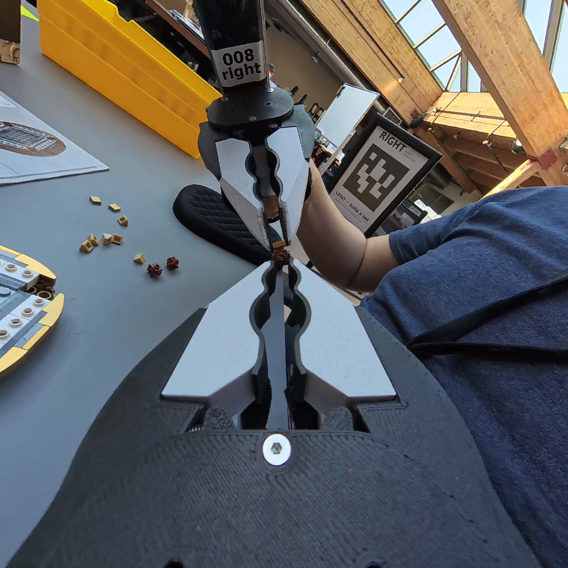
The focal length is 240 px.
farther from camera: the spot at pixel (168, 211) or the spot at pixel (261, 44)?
The spot at pixel (168, 211)
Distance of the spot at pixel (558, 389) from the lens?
14 cm
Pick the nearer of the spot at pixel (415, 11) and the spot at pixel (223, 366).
The spot at pixel (223, 366)
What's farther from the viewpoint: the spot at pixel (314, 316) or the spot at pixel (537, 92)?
The spot at pixel (537, 92)
